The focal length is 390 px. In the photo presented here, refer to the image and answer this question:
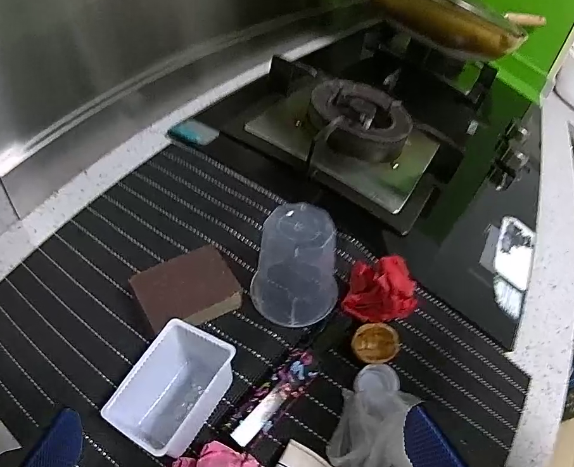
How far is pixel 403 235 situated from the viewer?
0.363m

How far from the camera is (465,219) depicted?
0.404 m

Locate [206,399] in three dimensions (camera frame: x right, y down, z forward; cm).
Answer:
(-4.6, 9.6, 21.0)

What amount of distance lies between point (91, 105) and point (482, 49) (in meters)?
0.577

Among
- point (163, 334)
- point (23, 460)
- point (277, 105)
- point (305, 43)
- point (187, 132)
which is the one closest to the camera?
point (23, 460)

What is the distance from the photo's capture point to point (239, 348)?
0.881 ft

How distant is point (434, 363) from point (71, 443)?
0.281 metres

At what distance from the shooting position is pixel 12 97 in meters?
0.249

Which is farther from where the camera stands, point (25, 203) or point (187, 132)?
point (187, 132)

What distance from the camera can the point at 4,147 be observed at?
265 mm

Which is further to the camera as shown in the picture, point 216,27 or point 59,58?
point 216,27

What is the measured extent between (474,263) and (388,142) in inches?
5.96

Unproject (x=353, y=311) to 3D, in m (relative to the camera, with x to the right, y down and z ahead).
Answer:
(0.051, 0.059, 0.292)

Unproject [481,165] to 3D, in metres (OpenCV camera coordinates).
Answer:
(0.266, -0.101, 0.486)

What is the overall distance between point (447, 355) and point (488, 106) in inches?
21.11

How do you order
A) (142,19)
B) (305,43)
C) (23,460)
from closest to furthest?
(23,460), (142,19), (305,43)

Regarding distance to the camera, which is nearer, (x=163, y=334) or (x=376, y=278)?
(x=163, y=334)

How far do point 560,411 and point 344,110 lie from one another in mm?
391

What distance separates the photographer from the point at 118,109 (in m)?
0.359

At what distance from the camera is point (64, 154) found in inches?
12.78

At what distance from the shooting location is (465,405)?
275 millimetres

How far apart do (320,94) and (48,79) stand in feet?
0.938

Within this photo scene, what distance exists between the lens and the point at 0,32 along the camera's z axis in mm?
206
